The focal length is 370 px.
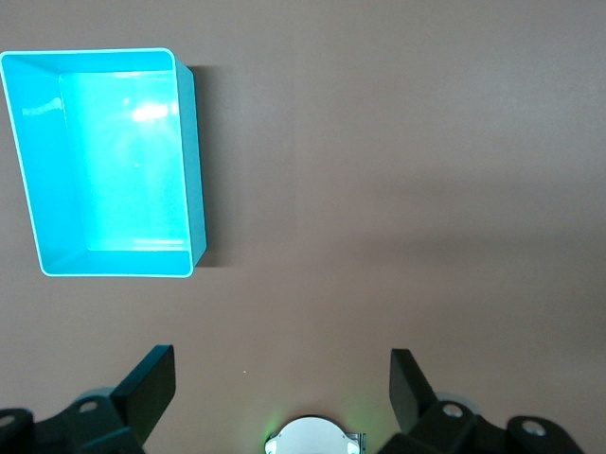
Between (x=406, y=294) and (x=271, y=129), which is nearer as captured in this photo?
(x=271, y=129)

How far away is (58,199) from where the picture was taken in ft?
1.986

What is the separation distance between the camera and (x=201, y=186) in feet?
2.014

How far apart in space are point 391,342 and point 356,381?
4.13 inches

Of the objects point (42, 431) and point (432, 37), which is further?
point (432, 37)

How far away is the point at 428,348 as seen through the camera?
26.71 inches

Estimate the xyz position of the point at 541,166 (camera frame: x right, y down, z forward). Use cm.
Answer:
(38.2, -10.4, 59.1)

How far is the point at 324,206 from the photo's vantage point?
62.0cm

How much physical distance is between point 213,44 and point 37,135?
30.7cm

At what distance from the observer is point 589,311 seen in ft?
2.131

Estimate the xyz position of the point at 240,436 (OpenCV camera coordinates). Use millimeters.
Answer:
(-133, 420, 743)

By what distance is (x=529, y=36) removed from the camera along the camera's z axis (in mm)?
545

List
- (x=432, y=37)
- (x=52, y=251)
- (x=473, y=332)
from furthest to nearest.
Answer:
(x=473, y=332) > (x=52, y=251) > (x=432, y=37)

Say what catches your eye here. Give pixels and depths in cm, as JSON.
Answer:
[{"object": "bin", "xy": [39, 235], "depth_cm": 56.7}]

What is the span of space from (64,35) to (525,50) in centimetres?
70.9

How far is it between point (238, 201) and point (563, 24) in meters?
0.566

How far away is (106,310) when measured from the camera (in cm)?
68.3

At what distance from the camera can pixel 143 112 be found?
1.951ft
